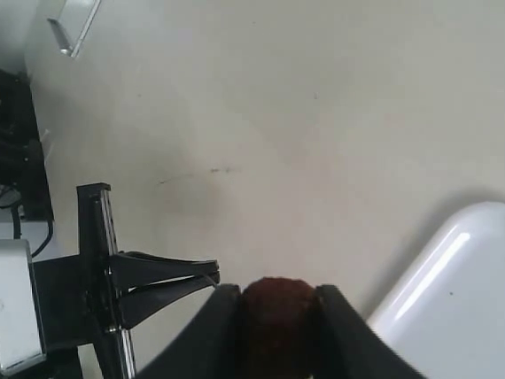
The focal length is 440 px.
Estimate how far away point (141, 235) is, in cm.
56.7
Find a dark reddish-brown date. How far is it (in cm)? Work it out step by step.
Pixel: (276, 336)
Endpoints: (238, 339), (317, 345)
Size in the image = √((317 − 238)² + (345 − 339)²) = 79 px
Actual size ≈ 1.9 cm
Depth = focal length × actual size ÷ size in the image = 440 × 1.9 ÷ 79 = 10.6 cm
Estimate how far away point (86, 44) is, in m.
1.02
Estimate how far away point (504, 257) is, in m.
0.24
